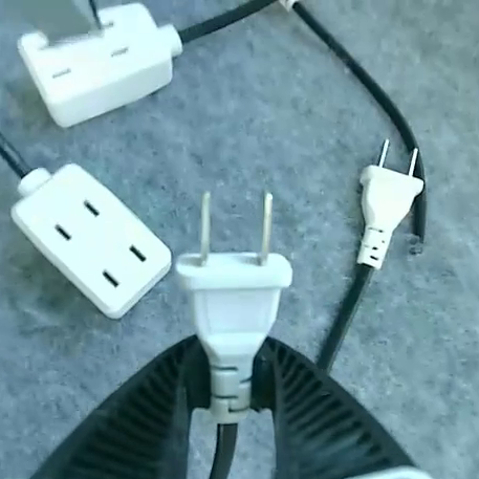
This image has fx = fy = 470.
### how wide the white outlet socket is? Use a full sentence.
The white outlet socket is roughly 30 mm across.

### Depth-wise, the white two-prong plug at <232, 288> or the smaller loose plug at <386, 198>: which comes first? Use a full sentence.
From the camera's viewpoint, the closer of the white two-prong plug at <232, 288> and the smaller loose plug at <386, 198> is the white two-prong plug.

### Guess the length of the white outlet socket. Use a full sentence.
The physical length of the white outlet socket comes to roughly 57 mm.

